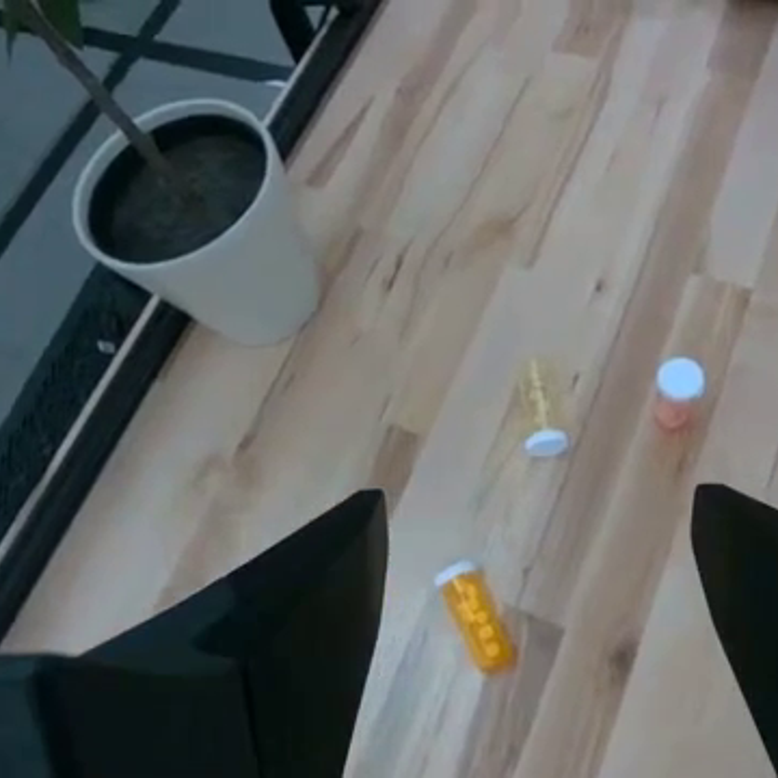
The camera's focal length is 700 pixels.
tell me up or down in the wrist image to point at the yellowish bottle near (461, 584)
down

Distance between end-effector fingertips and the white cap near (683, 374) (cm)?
roughly 32.4 cm

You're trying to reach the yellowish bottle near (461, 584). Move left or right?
left

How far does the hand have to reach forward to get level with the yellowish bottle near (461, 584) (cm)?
roughly 27.0 cm

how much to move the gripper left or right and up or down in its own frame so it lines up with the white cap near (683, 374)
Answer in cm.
right 11.3 cm and down 7.3 cm

